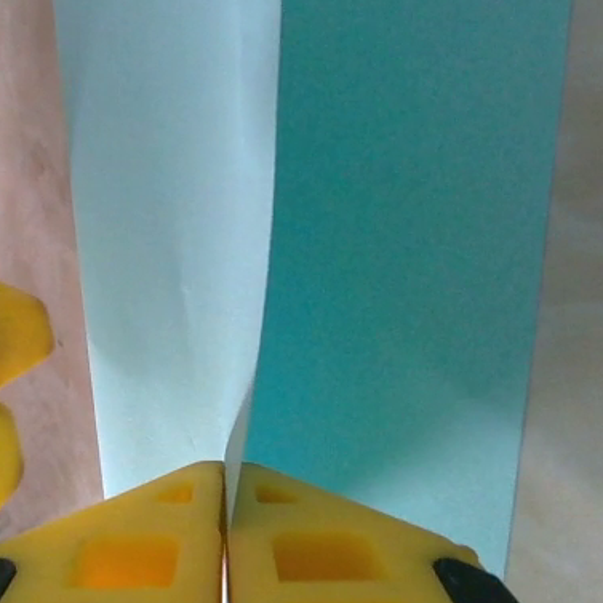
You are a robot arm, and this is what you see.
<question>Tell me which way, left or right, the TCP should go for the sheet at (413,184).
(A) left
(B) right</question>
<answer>B</answer>
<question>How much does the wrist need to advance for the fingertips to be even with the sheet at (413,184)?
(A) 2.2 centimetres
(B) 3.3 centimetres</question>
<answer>B</answer>
